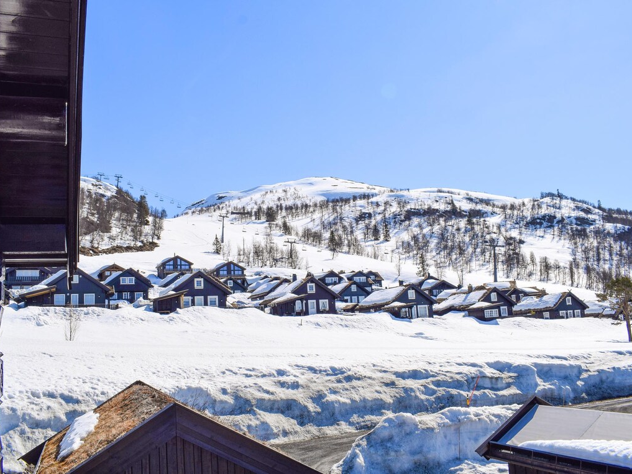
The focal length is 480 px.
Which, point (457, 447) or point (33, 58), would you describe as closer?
point (33, 58)

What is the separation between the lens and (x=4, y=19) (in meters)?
3.23

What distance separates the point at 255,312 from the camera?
47256mm

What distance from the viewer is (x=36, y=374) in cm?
2064

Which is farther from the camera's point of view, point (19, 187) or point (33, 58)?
point (19, 187)

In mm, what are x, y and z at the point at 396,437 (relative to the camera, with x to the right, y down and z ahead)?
(2724, 6801, 16426)

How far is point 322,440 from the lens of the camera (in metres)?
19.9

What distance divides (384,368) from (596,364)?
1481 centimetres

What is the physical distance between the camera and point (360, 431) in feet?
70.6

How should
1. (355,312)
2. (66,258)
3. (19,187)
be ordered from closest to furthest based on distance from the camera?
(19,187) < (66,258) < (355,312)

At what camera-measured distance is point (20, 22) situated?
3235 mm

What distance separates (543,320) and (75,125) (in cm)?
5837

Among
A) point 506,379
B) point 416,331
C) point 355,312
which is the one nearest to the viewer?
point 506,379

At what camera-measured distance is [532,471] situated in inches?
358

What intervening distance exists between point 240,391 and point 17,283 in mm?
51053

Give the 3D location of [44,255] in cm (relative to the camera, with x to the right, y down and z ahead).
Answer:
(-375, 25, 649)

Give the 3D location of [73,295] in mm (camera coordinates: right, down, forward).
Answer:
(-27637, 6652, 53591)

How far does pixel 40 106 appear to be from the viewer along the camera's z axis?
395 cm

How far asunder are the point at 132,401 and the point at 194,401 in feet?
46.4

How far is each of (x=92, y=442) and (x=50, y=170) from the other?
3764mm

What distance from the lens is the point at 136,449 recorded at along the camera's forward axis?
5459 millimetres

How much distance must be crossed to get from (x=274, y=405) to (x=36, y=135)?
19419 mm
